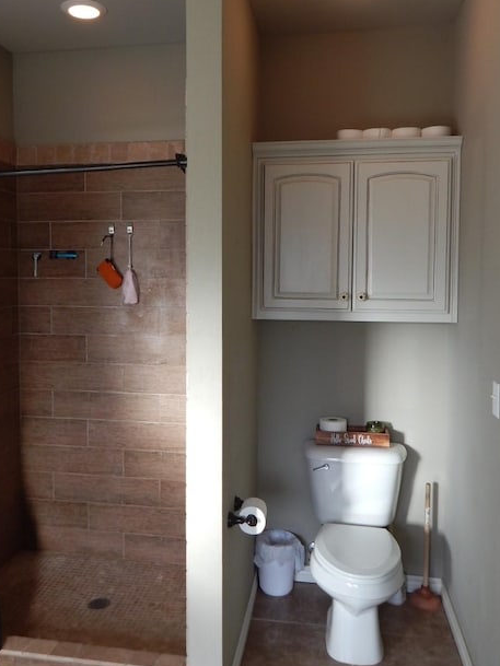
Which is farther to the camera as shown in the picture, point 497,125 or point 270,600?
point 270,600

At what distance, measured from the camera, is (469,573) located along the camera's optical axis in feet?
6.99

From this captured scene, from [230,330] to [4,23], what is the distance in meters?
1.78

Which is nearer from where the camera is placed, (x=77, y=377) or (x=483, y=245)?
(x=483, y=245)

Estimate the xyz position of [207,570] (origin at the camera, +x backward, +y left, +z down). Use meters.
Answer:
(-1.83, 0.14, 0.77)

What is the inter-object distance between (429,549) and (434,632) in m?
0.34

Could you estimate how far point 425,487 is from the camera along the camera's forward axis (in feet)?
8.63

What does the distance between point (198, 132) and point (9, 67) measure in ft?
5.31

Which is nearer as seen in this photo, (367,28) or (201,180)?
(201,180)

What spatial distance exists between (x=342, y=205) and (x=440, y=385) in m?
0.97

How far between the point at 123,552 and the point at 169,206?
5.77 feet

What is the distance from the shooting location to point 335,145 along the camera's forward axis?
7.52 feet

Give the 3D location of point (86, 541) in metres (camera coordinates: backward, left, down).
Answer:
(-2.83, 0.84, 1.07)

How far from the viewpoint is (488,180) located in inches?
73.5

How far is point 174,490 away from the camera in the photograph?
274 centimetres

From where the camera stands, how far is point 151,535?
9.11 feet

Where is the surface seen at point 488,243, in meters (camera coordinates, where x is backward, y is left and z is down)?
(-1.86, -0.81, -0.31)

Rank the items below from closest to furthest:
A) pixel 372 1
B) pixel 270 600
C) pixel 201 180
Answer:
pixel 201 180, pixel 372 1, pixel 270 600

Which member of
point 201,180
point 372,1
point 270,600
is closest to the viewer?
point 201,180

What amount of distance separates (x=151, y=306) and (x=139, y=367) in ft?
1.03

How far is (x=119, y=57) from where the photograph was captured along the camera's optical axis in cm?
261

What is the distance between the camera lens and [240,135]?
2.04 metres

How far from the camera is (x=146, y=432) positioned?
2.74 m
